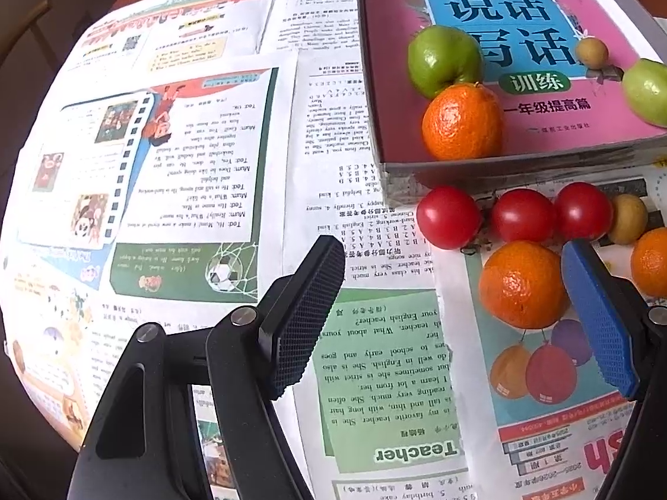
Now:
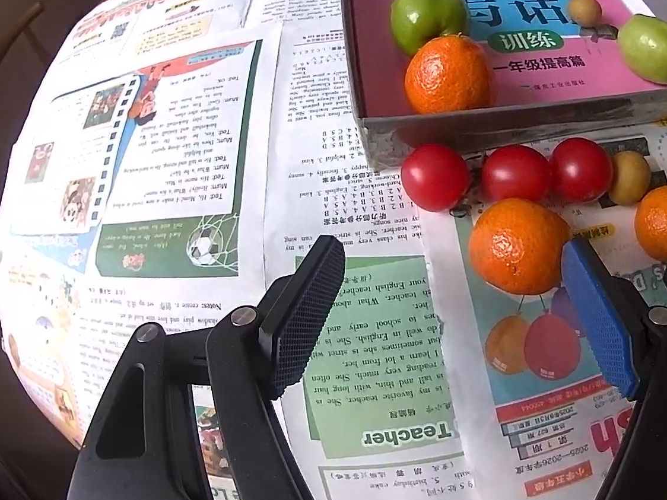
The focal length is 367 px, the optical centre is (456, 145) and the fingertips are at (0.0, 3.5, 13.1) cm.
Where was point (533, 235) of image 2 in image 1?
[539, 277]
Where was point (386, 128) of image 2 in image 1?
[404, 172]
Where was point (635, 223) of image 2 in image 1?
[631, 262]
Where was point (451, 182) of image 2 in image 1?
[463, 223]
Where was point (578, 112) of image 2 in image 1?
[583, 158]
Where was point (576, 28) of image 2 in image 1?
[583, 69]
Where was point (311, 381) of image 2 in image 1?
[327, 402]
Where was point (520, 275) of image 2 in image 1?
[526, 313]
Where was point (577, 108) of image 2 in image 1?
[582, 154]
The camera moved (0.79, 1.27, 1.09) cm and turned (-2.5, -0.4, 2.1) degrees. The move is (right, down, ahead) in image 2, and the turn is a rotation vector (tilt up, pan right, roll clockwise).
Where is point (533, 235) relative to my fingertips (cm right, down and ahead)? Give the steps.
Same point in image 1: (539, 277)
Lens distortion: too large to triangulate
Depth ≈ 12.3 cm
Right of the camera = (x - centre x) · depth / focal length = (533 - 456) · 12.3 / 367 = 2.6 cm
Down from the camera = (y - centre y) · depth / focal length = (235 - 145) · 12.3 / 367 = 3.0 cm
Offset = (right, down, depth) - fingertips = (2.6, 3.0, 12.3) - (0.0, 3.5, 13.1) = (2.6, -0.5, -0.8) cm
Between the fingers? maybe
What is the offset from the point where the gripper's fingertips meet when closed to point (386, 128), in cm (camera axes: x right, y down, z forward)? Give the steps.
Same point in image 1: (404, 172)
Lens distortion: small
With the camera's turn undone = (404, 172) rotated by (2.5, 0.4, -2.1) degrees = (407, 158)
Disparity in y = 158 - 128 = 30 px
Pixels from centre = 158 - 145 = 13 px
Depth = (focal length · move down - pixels from centre · move ahead) / disparity = (367 · 1.27 - 13 · 1.09) / 30 = (466.09 - 14.17) / 30 = 451.92 / 30 = 15.1 cm
Right of the camera = (x - centre x) · depth / focal length = (386 - 456) · 15.1 / 367 = -2.9 cm
Down from the camera = (y - centre y) · depth / focal length = (128 - 145) · 15.1 / 367 = -0.7 cm
Offset = (right, down, depth) - fingertips = (-2.9, -0.7, 15.1) - (0.0, 3.5, 13.1) = (-2.9, -4.2, 2.0) cm
Between the fingers? no
